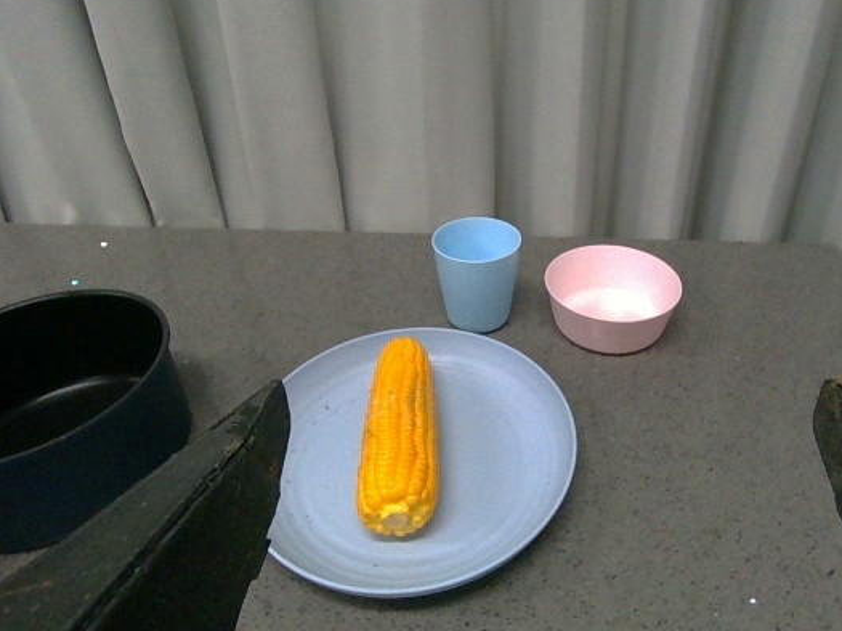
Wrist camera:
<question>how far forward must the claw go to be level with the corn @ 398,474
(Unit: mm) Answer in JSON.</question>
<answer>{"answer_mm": 184}</answer>
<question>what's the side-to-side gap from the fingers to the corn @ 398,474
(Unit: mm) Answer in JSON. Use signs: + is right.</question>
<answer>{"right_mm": -61}</answer>
